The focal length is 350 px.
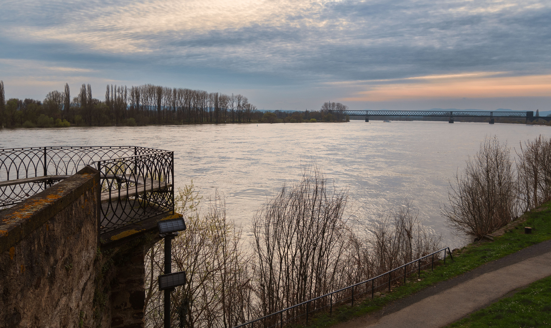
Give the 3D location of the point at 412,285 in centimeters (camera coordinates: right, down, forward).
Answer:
(521, 464, 1316)

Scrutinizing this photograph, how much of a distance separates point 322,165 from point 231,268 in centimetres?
2880

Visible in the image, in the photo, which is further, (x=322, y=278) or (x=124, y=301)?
(x=322, y=278)

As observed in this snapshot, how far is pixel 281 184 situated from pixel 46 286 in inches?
1060

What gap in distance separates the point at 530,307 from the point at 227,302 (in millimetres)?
10592

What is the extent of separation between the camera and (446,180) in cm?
3334

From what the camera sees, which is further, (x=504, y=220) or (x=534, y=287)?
(x=504, y=220)

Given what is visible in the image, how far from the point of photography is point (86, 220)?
5223 mm

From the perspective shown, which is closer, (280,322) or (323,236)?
(280,322)

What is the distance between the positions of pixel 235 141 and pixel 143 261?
60.8m

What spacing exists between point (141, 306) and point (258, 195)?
20.3m

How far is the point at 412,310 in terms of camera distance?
11.0 m

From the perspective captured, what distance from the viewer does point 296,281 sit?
14930 mm

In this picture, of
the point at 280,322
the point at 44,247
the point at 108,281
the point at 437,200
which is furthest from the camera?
the point at 437,200

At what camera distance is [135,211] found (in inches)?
285

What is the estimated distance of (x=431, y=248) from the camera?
19.0m

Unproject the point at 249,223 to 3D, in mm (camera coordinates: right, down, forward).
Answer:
(-1589, 3651, 21094)

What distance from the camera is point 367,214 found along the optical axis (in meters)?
23.5

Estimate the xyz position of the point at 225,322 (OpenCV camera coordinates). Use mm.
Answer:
(-1840, 5879, 12773)

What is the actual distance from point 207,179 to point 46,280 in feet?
94.4

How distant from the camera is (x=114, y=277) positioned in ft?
22.6

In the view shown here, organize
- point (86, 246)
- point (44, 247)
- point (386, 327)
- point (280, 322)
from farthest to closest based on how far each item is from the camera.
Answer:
point (280, 322), point (386, 327), point (86, 246), point (44, 247)

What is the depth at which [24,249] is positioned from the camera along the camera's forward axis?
3391 mm
